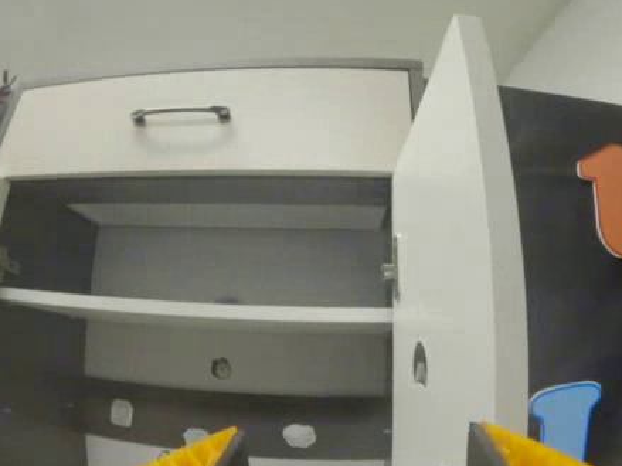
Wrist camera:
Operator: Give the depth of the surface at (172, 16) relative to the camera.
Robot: Roughly 95.6 in
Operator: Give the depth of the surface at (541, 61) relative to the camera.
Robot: Roughly 96.0 in
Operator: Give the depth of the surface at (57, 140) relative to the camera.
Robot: Roughly 20.1 in
